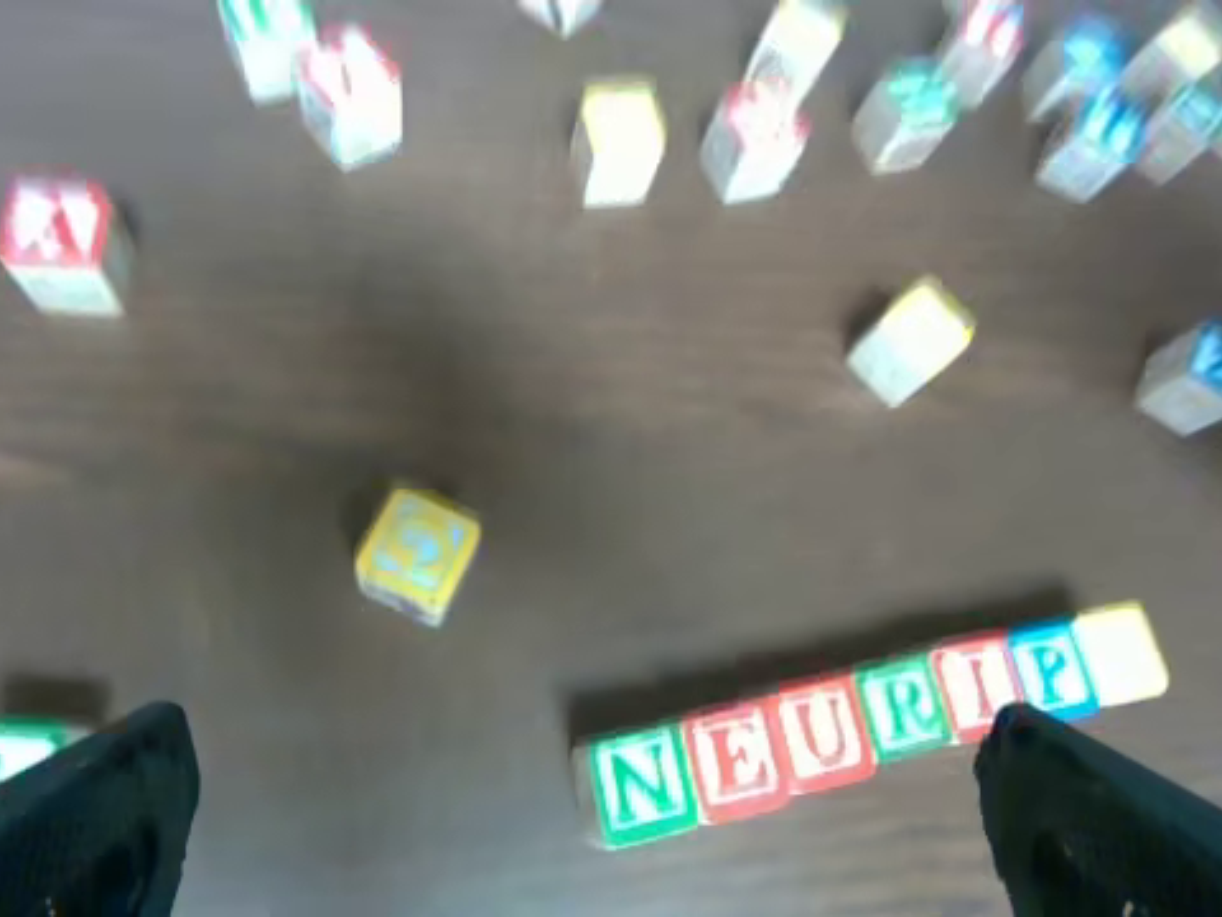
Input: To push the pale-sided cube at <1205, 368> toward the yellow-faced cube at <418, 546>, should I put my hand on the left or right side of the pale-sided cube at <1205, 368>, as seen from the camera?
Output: Right
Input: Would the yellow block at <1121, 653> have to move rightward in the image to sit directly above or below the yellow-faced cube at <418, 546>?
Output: No
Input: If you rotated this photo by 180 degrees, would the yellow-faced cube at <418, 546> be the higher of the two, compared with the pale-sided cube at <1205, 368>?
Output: Yes
